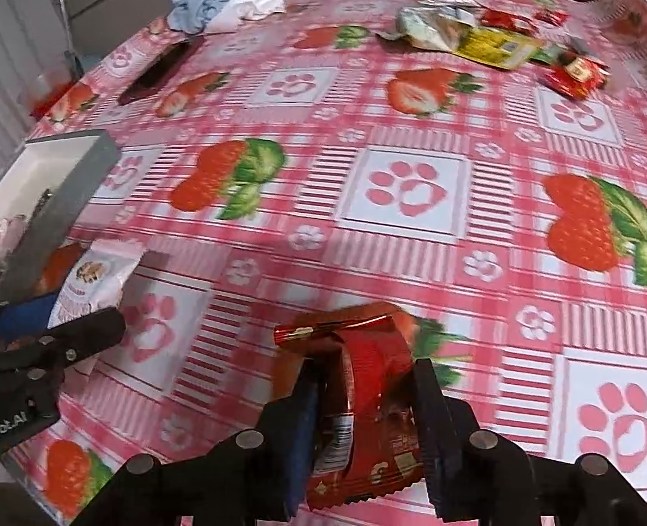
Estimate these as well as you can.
I'd like the distance from the camera to the crinkled red foil wrapper @ column 364, row 393. Measure in mm. Answer in JSON.
=> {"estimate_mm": 98}
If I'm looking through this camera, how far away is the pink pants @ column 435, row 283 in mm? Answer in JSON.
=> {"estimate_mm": null}
Based on this photo, what's the distance between pixel column 544, row 440 and pixel column 417, row 384 in mm? Answer in JSON.
=> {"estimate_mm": 81}
